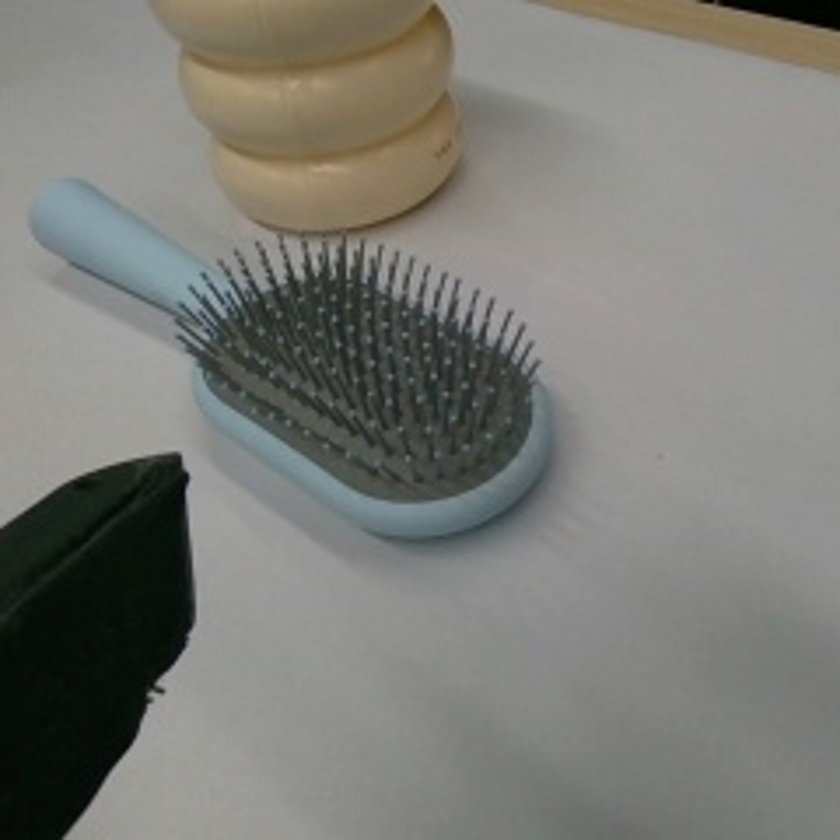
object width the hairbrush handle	0.024 m
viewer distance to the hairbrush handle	0.271 m
